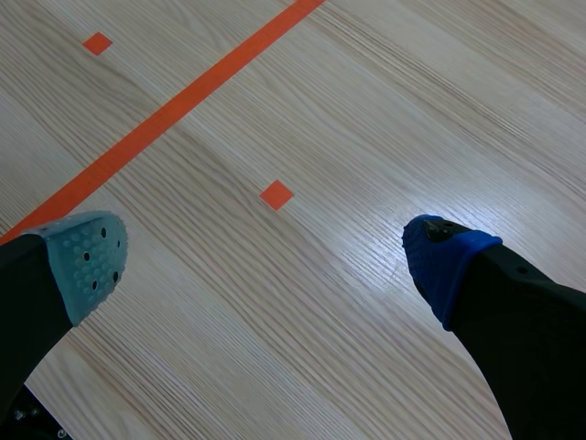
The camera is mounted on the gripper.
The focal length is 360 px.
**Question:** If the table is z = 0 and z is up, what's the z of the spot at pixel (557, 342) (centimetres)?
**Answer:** Approximately 20.2 cm

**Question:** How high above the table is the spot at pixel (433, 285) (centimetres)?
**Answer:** Approximately 17.1 cm

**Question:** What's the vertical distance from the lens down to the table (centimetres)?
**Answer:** Approximately 26.5 cm

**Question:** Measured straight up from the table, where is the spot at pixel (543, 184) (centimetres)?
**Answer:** Approximately 0.0 cm

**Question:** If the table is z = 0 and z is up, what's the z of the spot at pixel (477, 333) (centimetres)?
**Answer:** Approximately 18.0 cm

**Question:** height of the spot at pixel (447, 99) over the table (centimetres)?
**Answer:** Approximately 0.0 cm

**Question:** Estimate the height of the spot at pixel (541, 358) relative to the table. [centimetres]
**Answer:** Approximately 19.7 cm

